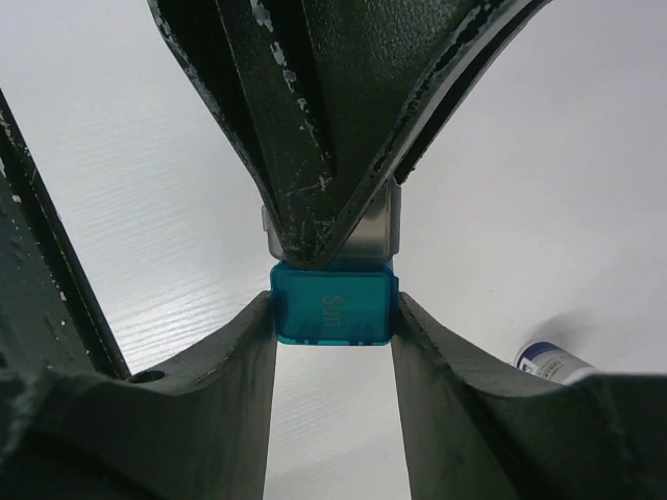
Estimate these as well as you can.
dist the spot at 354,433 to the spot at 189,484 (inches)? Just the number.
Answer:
13.1
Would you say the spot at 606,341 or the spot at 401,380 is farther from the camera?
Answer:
spot at 606,341
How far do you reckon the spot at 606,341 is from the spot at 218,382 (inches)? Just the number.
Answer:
17.6
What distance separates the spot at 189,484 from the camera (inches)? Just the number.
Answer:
2.6
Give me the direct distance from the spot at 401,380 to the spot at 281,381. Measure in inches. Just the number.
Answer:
9.7
